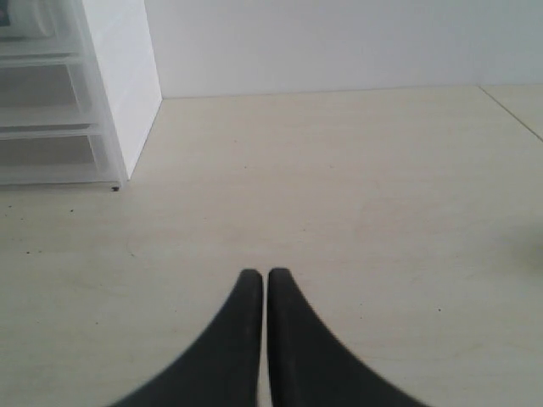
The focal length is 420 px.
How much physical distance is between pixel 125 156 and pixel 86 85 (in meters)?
0.09

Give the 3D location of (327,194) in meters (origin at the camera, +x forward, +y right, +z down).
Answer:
(0.448, 0.062, 0.009)

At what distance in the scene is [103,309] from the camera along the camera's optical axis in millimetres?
334

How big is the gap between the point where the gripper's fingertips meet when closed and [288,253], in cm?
26.1

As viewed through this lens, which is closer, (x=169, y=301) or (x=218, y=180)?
(x=169, y=301)

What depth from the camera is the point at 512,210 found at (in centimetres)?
41.7

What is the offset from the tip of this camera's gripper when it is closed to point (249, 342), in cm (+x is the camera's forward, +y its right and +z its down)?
(-4.1, -0.3, -0.3)

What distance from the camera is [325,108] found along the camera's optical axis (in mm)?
625

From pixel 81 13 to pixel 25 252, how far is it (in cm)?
22.3

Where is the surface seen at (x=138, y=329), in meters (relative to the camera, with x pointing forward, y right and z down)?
(0.318, -0.099, 0.108)

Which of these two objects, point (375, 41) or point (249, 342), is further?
point (375, 41)

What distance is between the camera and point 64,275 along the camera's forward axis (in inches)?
14.38

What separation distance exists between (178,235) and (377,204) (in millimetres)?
203

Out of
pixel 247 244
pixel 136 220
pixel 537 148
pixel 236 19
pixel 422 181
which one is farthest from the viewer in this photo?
pixel 236 19

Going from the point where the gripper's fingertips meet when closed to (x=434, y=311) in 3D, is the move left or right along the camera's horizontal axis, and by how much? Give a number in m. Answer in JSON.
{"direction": "right", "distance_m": 0.126}

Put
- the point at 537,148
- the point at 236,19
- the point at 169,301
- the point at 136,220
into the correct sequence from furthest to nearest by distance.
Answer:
the point at 236,19, the point at 537,148, the point at 136,220, the point at 169,301

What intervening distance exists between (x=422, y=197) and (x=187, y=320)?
0.27m

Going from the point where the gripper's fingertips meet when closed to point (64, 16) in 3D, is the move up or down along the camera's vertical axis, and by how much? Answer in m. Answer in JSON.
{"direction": "up", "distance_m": 0.181}

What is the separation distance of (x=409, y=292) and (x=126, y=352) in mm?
220

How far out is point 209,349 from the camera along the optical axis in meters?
0.08

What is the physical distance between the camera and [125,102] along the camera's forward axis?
18.87 inches

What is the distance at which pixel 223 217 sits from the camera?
423mm

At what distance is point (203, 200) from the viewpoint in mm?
447

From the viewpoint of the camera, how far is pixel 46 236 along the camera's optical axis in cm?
40.9

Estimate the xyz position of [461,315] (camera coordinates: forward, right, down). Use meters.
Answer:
(0.319, 0.144, 0.098)

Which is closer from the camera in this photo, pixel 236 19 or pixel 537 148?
pixel 537 148

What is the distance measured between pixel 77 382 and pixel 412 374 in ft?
0.74
